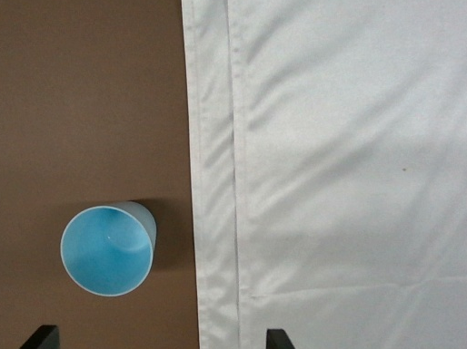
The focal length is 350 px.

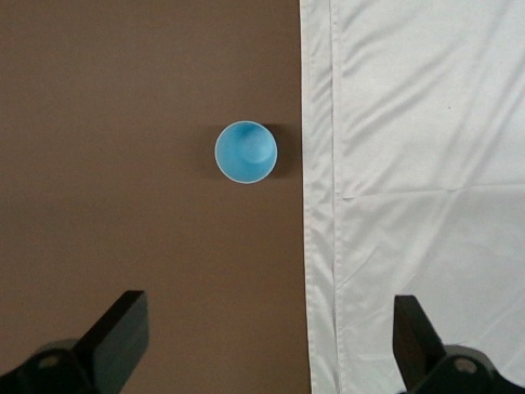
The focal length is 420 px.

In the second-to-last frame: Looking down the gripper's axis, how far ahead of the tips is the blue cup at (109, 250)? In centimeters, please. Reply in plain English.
Ignoring sideways offset, the blue cup at (109, 250) is ahead of the fingertips along the approach axis by 19.5 centimeters.

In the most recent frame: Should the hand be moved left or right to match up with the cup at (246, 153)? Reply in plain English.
To line up with the cup at (246, 153), the gripper must shift left.

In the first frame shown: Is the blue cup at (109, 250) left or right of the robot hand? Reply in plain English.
Horizontally, the blue cup at (109, 250) is offset from the gripper to the left.

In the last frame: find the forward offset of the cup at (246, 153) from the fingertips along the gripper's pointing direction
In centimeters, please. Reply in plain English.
Counting only the direction the gripper points, the cup at (246, 153) is ahead of the jaw tips by 43.2 centimeters.

